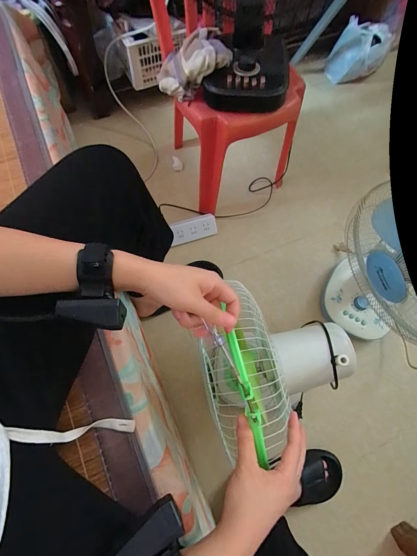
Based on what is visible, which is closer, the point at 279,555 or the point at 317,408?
the point at 279,555

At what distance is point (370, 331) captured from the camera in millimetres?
788

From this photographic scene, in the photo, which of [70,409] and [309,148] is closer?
[70,409]

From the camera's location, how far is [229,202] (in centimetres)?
95.2

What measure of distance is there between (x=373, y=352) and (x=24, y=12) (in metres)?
1.291

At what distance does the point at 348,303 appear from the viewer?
81.2 centimetres

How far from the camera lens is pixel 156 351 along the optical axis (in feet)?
2.619

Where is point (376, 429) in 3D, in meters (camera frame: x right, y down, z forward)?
(0.432, 0.388, 0.735)

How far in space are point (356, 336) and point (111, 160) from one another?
75.2cm

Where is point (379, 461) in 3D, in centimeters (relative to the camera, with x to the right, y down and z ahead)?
(42.3, 45.4, 70.9)

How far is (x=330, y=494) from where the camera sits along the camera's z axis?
2.174ft

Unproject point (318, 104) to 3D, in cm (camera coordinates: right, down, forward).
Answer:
(43.1, -68.1, 112.3)

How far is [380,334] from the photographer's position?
77.9 centimetres

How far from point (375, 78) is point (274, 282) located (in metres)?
1.072

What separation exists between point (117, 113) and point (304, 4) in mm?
787

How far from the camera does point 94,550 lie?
0.952 feet

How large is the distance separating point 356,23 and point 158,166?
0.981 meters

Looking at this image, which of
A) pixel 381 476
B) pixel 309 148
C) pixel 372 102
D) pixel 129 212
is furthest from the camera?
pixel 372 102

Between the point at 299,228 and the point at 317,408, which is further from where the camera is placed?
the point at 299,228

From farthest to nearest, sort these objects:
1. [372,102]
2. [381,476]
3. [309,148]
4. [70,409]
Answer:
1. [372,102]
2. [309,148]
3. [381,476]
4. [70,409]

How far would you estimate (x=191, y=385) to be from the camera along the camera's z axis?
0.768 m

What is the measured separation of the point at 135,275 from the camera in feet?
1.024

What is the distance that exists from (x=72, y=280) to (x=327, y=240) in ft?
2.644
